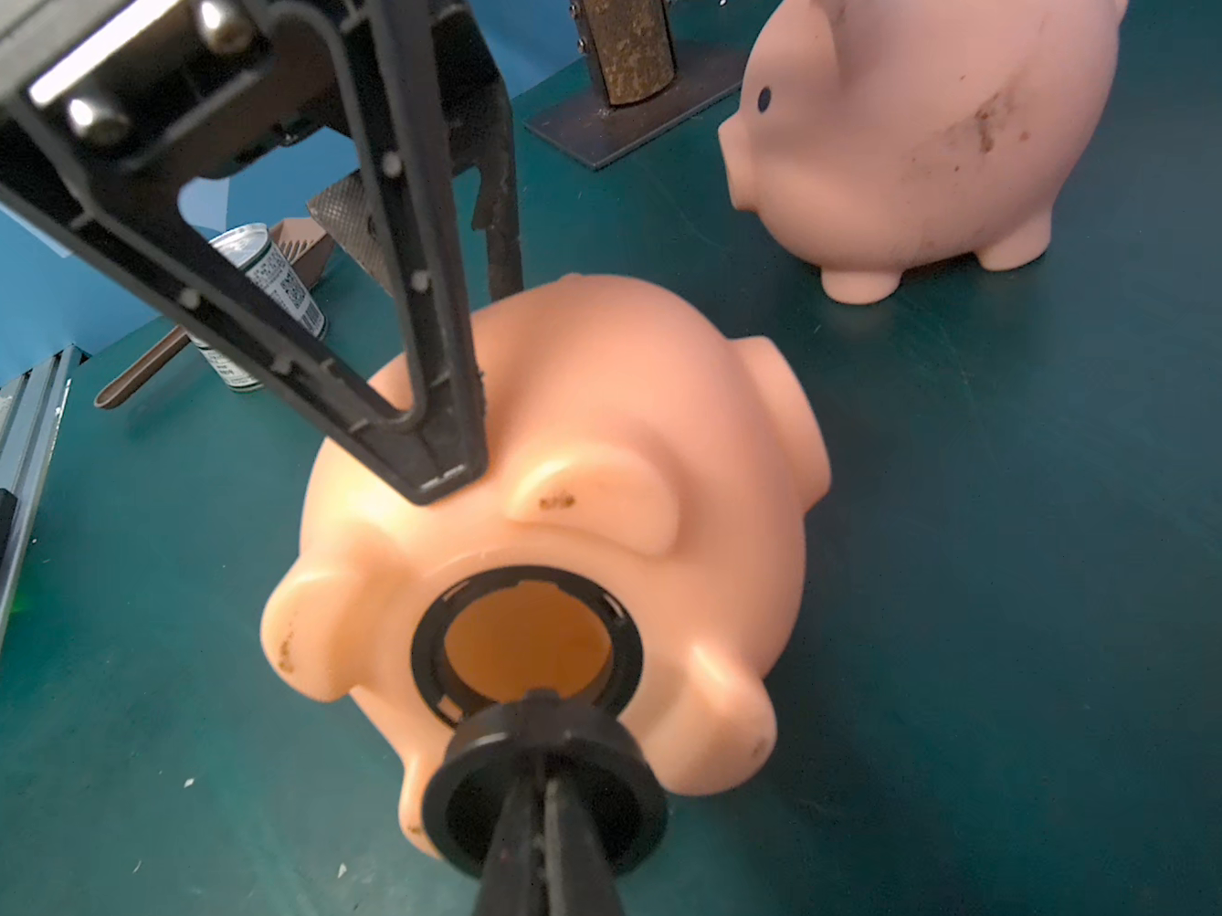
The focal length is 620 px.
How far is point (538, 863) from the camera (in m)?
0.080
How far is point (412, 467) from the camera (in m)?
0.102
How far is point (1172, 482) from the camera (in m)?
0.162
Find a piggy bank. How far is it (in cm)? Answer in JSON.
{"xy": [605, 576], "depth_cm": 10.5}
